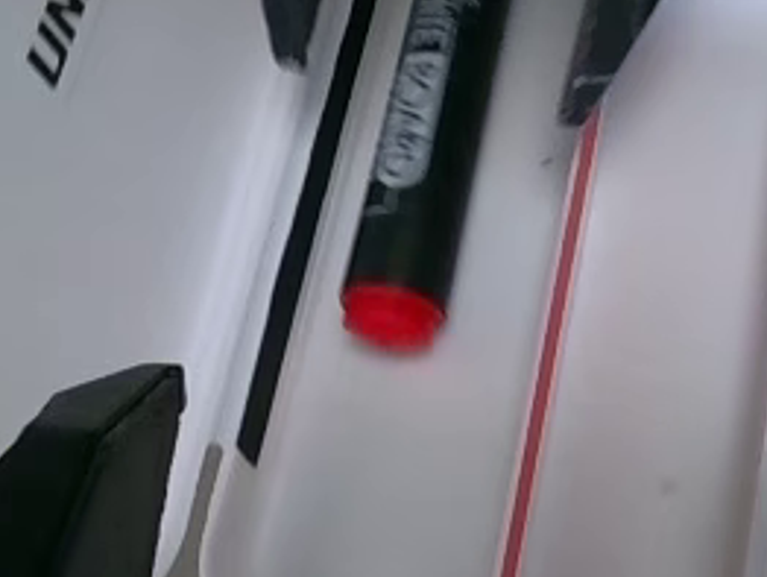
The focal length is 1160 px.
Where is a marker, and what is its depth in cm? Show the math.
Location: (405, 262)
Endpoints: (405, 40), (497, 60)
Size in pixels = √((497 − 405)² + (60 − 40)²) = 94 px
Real size ≈ 1.7 cm
Depth = focal length × real size / size in pixels = 1160 × 1.7 / 94 = 21.0 cm
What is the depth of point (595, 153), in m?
0.201
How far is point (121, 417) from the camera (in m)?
0.108
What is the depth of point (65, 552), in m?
0.091
